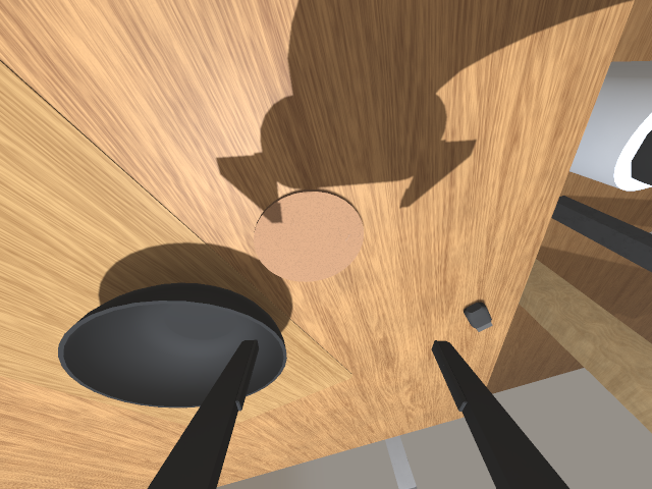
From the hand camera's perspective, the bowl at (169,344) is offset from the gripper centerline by 4.3 inches down.
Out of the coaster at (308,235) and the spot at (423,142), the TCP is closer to the coaster.
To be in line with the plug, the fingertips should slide 7.2 inches to the right.
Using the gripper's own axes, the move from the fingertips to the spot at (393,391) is 4.6 inches to the right, 14.0 inches down and 6.4 inches forward.
